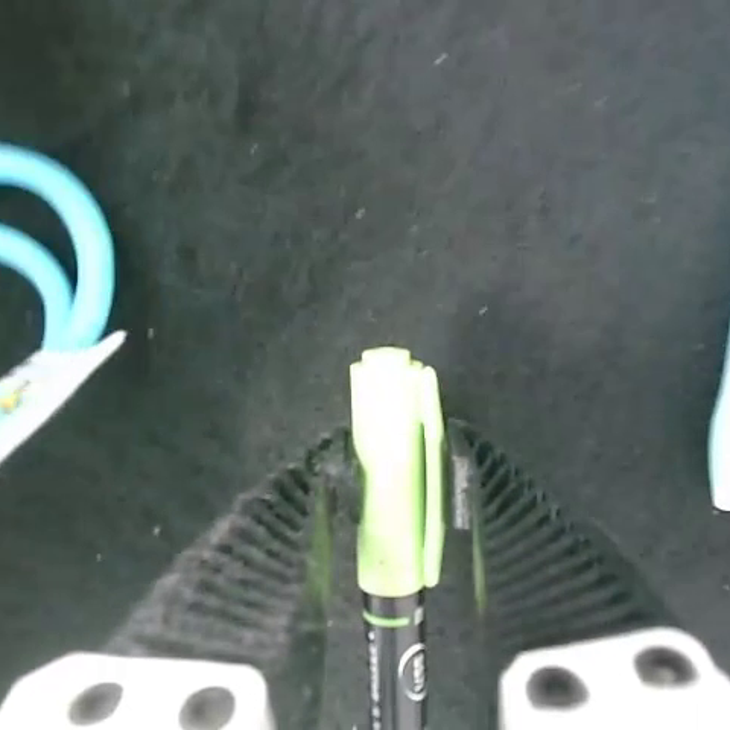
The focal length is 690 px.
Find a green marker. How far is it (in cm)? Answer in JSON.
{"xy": [396, 406], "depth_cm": 12.2}
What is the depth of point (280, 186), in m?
0.14
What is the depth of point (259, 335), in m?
0.15
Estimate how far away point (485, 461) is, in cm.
11.9
